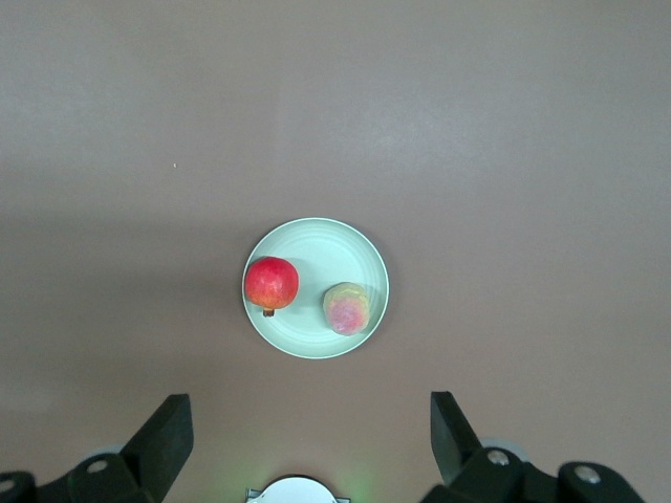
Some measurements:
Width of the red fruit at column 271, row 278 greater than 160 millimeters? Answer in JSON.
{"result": false}

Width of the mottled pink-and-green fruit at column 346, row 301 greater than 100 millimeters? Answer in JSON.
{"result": false}

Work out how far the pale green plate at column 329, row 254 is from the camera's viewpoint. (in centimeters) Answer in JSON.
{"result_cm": 62.9}

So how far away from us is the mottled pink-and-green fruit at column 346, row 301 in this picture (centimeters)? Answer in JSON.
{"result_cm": 58.7}

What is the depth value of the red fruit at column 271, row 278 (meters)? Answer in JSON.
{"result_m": 0.573}

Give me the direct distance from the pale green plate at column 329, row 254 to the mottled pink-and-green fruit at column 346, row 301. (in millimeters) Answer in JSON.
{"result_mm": 84}

